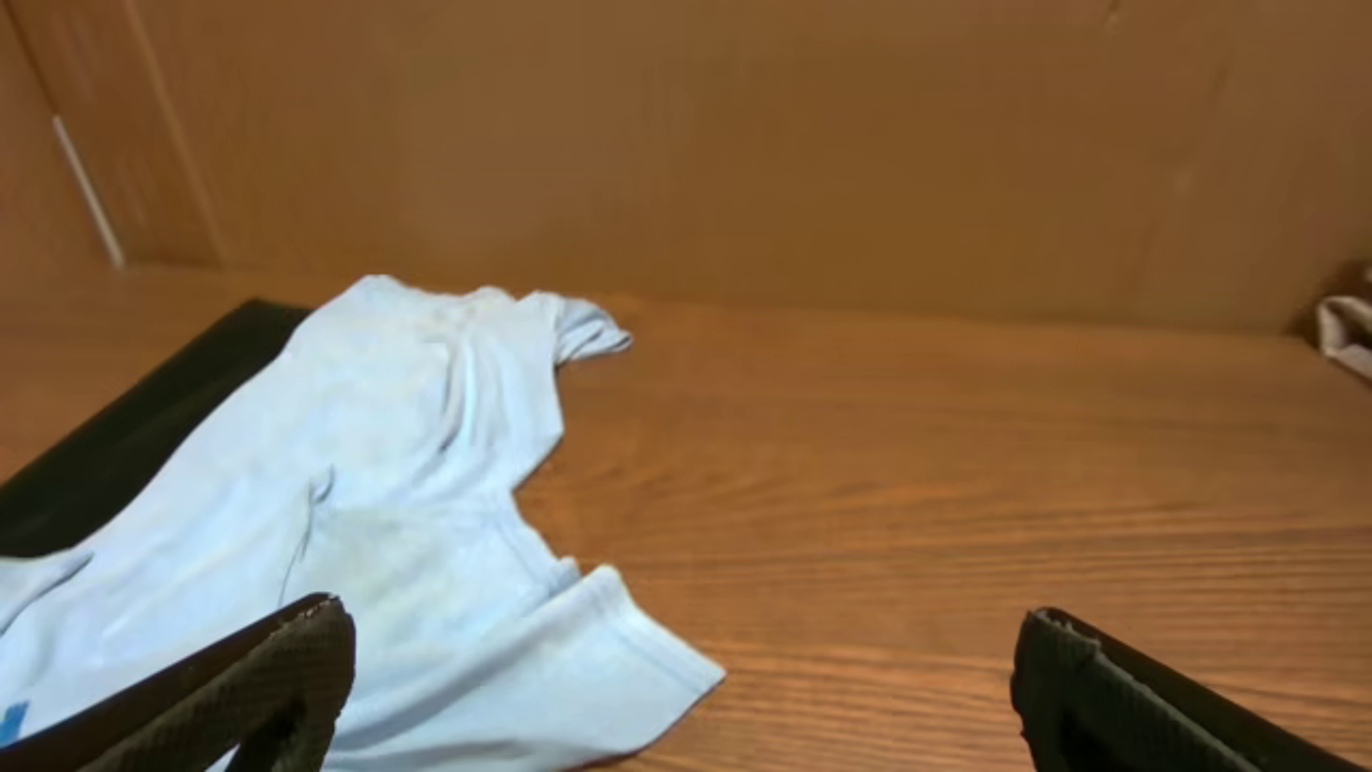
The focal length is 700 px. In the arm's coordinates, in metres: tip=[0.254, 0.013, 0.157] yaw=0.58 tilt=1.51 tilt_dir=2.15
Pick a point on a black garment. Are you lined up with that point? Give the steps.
Black garment: pixel (73, 490)
Spot straight below the gripper: below the image
Offset right in the image ≈ -0.299 m
Offset up in the image ≈ 0.208 m
Image right, in the arm's axes = (cos(yaw), sin(yaw)) = (cos(0.58), sin(0.58)) = (0.836, 0.548)
Image up, in the arm's axes = (-sin(yaw), cos(yaw)) = (-0.548, 0.836)
Move = offset right * image right + offset up * image up = -0.299 * (0.836, 0.548) + 0.208 * (-0.548, 0.836) = (-0.364, 0.010) m
New position = tip + move = (0.254, 0.013) + (-0.364, 0.010) = (-0.110, 0.023) m
Distance to move = sqrt((-0.364)^2 + 0.010^2) = 0.364 m
Lined up (within 0.02 m)? 0.364 >= 0.02, so no
